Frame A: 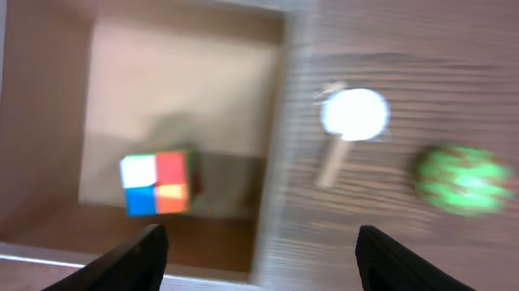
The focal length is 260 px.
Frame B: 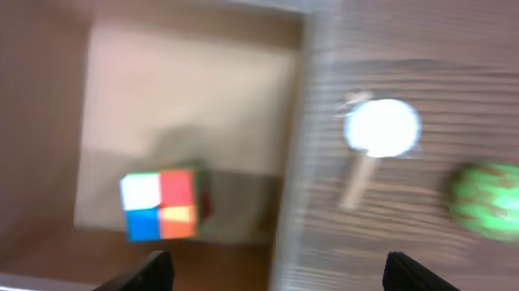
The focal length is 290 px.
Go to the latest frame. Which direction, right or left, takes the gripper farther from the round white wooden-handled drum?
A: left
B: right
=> A
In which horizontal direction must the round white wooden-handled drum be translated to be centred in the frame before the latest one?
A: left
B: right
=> A
